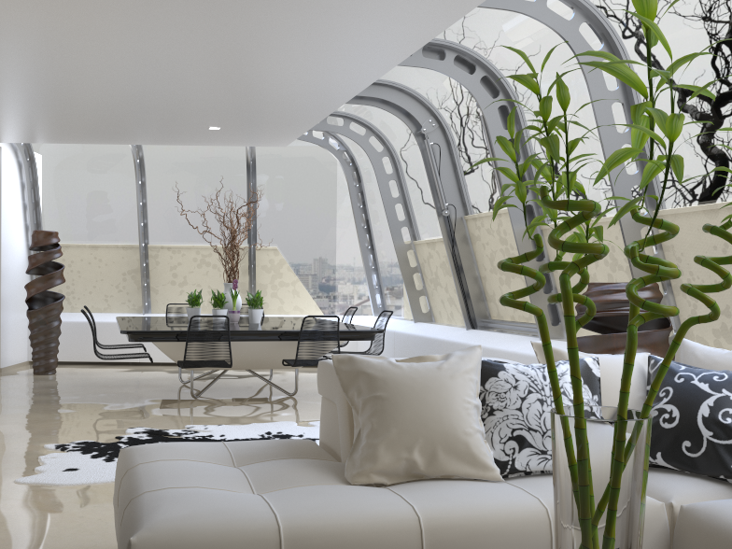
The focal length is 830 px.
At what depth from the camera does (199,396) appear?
27.7 ft

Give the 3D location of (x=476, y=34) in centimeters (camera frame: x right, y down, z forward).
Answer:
(89, -193, 677)

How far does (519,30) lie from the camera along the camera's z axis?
254 inches

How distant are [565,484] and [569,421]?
13 cm

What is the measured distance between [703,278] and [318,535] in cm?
396

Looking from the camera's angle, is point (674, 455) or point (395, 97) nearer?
point (674, 455)

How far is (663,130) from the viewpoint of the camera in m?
1.58

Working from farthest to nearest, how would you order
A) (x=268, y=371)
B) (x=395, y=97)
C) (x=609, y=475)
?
(x=268, y=371) > (x=395, y=97) > (x=609, y=475)

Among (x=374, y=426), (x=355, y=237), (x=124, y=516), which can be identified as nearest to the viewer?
(x=124, y=516)

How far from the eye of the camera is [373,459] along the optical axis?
3005 mm

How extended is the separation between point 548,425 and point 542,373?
24 cm

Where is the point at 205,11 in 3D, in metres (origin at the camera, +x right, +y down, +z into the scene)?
(-1.01, -1.65, 5.22)

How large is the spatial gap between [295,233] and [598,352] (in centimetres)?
745

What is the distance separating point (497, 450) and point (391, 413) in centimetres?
44

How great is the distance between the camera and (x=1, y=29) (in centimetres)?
557

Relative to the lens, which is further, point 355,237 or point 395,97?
point 355,237

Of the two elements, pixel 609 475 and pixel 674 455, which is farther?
pixel 674 455

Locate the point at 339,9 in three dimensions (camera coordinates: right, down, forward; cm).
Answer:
(-17, -164, 519)

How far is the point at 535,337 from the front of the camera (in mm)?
7591

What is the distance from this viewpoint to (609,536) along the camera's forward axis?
1649mm

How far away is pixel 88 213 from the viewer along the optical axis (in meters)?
11.6

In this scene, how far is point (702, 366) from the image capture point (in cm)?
362

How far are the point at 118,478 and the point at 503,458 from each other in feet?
5.07
